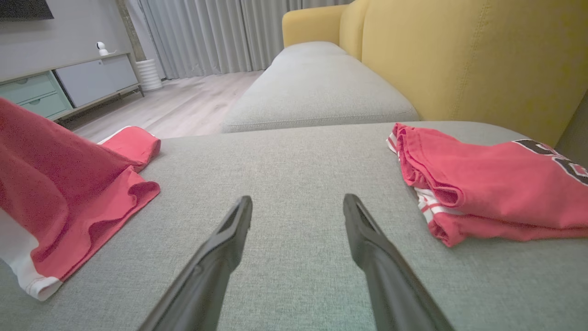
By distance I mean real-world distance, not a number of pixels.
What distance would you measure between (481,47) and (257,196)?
529 millimetres

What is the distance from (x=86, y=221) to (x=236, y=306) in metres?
0.199

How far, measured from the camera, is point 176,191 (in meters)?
0.272

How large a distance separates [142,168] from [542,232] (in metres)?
0.459

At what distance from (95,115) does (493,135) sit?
10.152ft

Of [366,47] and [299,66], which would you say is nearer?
[299,66]

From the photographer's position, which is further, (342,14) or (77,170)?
(342,14)

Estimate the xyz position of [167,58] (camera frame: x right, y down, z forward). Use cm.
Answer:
(-199.4, -197.7, 350.2)

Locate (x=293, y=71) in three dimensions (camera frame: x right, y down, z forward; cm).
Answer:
(-0.2, -47.9, 95.5)

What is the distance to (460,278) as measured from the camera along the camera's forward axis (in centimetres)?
16.3

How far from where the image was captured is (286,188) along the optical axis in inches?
10.06

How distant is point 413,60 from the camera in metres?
0.649

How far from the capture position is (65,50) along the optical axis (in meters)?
2.070

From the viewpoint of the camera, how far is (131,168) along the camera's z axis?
0.984 feet

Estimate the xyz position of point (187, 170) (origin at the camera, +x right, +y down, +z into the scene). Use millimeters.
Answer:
(-146, -18, 309)

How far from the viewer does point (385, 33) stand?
0.911m

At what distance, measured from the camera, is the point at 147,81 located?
2872 mm

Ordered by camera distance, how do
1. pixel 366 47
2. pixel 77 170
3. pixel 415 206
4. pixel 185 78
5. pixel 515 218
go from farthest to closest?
pixel 185 78 > pixel 366 47 > pixel 77 170 > pixel 415 206 > pixel 515 218

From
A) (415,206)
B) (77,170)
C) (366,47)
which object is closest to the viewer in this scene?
(415,206)

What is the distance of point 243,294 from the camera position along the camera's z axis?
0.551 feet

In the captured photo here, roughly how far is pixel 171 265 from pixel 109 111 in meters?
2.944

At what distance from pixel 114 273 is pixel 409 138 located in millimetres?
326

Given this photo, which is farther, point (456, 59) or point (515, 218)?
point (456, 59)
